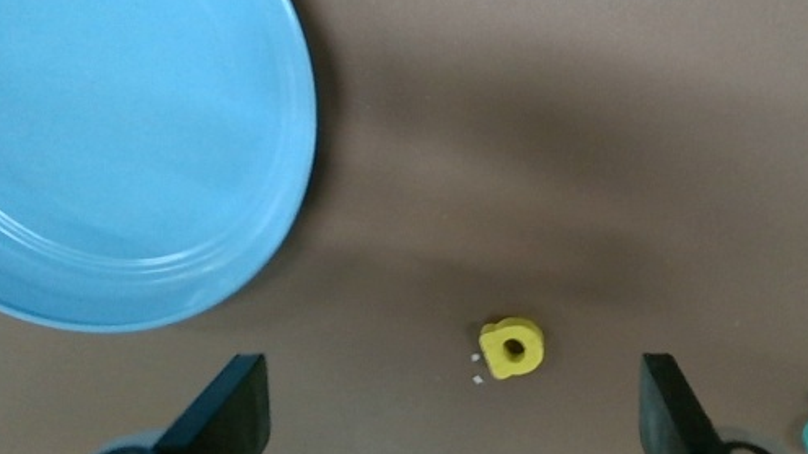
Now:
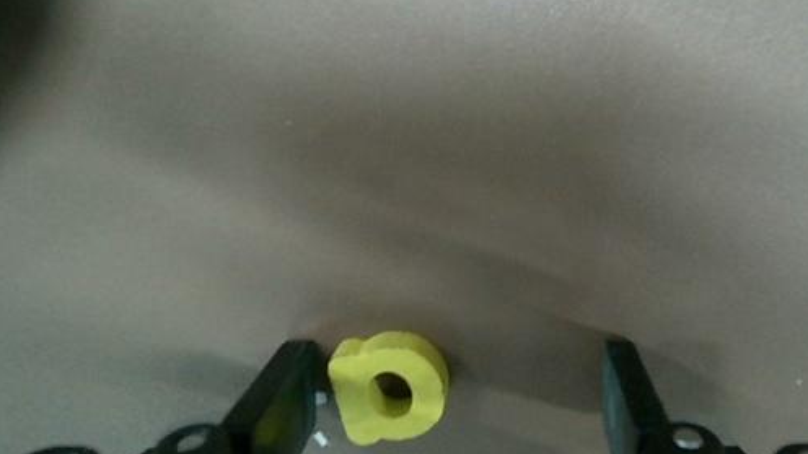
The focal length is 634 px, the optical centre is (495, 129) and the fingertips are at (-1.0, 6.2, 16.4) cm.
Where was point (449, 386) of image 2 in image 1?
[545, 342]
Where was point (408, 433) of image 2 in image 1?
[525, 370]
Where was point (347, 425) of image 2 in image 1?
[492, 369]
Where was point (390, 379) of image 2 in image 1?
[512, 342]
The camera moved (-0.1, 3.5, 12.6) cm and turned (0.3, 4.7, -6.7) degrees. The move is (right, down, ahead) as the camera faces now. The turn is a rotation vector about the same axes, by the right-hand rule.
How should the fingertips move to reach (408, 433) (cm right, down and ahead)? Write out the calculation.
Match in image 1: (525, 370)
Lens distortion: small
Without the rotation = (525, 370) rotated by (-0.3, -4.7, 6.7) degrees = (444, 373)
Disparity in y = 373 - 433 = -60 px
Pixels from centre = 373 - 129 = 244 px
Depth = (focal length * move down - pixels from centre * move ahead) / disparity = (634 * 3.5 - 244 * 12.6) / (-60) = (2219 - 3074.4) / (-60) = -855.4 / (-60) = 14.3 cm
Right of the camera = (x - centre x) * depth / focal length = (408 - 495) * 14.3 / 634 = -2.0 cm
Down from the camera = (y - centre y) * depth / focal length = (433 - 129) * 14.3 / 634 = 6.9 cm
From the fingertips = (right, down, depth) - fingertips = (-2.0, 6.9, 14.3) - (-1.0, 6.2, 16.4) = (-1.0, 0.7, -2.1) cm
Between the fingers? yes
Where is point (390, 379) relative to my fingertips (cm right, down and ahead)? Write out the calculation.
Match in image 1: (512, 342)
Lens distortion: small
Without the rotation = (512, 342) rotated by (-0.3, -4.7, 6.7) degrees = (435, 344)
Disparity in x = 435 - 390 = 45 px
Pixels from centre = 435 - 495 = -60 px
Depth = (focal length * move right - pixels from centre * move ahead) / disparity = (634 * (-0.1) - (-60) * 12.6) / 45 = (-63.4 - (-756)) / 45 = 692.6 / 45 = 15.4 cm
Right of the camera = (x - centre x) * depth / focal length = (390 - 495) * 15.4 / 634 = -2.6 cm
Down from the camera = (y - centre y) * depth / focal length = (379 - 129) * 15.4 / 634 = 6.1 cm
From the fingertips = (right, down, depth) - fingertips = (-2.6, 6.1, 15.4) - (-1.0, 6.2, 16.4) = (-1.6, -0.1, -1.0) cm
Between the fingers? yes
